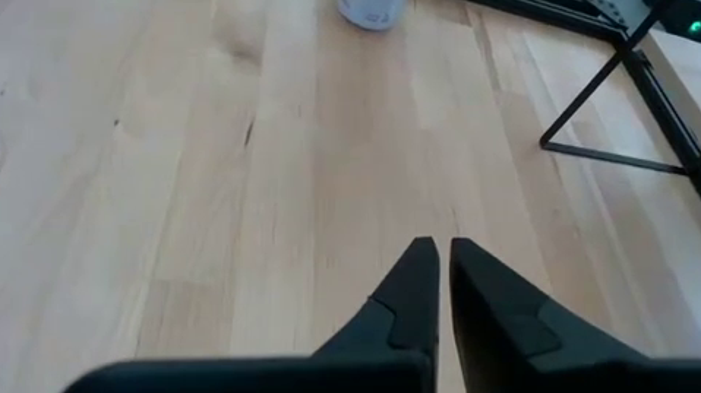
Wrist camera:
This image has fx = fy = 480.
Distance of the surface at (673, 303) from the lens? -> 38.5 centimetres
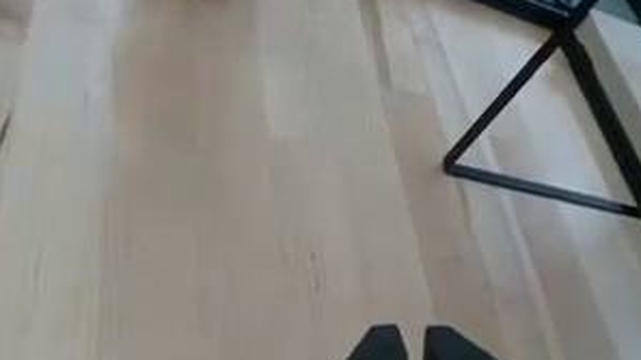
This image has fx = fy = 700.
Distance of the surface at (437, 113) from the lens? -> 53.8 centimetres
